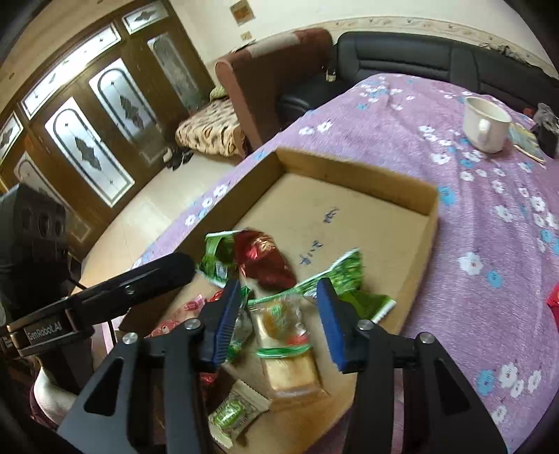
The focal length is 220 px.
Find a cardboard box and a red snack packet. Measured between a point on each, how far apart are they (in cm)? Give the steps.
Cardboard box: pixel (321, 207), depth ≈ 22.5 cm
Red snack packet: pixel (261, 261), depth ≈ 17.6 cm
Difference in the image plane ≈ 7.8 cm
Depth difference = 22.5 - 17.6 = 4.9 cm
Distance = √(difference in the image plane² + depth difference²) = √(7.8² + 4.9²) = 9.2 cm
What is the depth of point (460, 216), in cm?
15.9
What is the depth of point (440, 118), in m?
0.26
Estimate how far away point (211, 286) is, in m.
0.21
